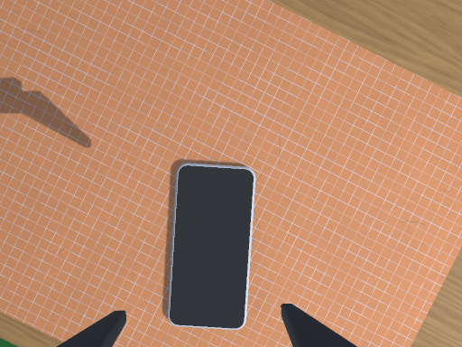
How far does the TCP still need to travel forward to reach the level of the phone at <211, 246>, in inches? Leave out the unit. 5.7
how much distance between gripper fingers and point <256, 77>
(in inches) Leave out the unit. 8.3
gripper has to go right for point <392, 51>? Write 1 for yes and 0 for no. 1
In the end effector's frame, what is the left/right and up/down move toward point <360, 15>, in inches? right: 5.0, then up: 7.7
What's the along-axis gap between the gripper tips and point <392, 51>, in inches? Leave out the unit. 5.8
